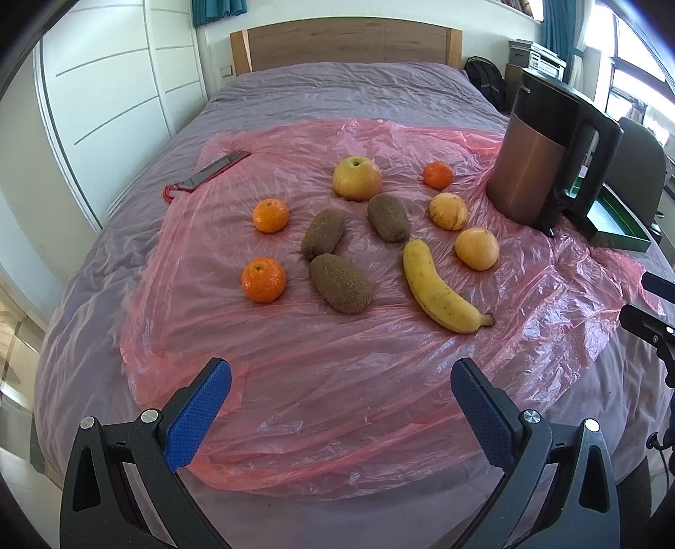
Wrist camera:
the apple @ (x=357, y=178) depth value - 0.324 metres
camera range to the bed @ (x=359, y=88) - 0.898 metres
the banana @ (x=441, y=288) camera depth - 0.226 metres
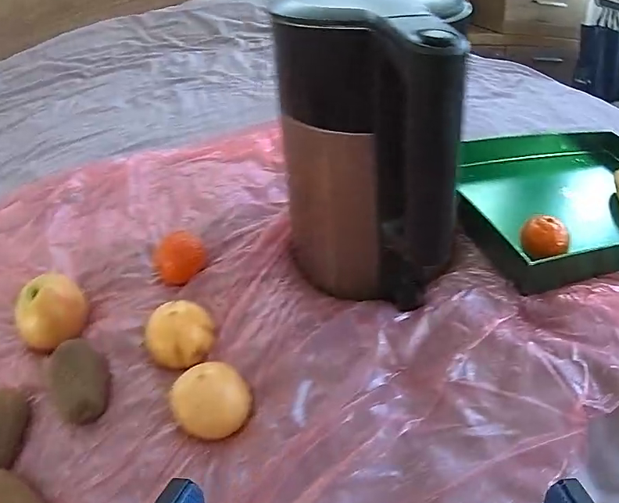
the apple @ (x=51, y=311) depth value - 0.358 metres
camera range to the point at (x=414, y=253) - 0.288 metres
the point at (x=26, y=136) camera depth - 0.836 metres
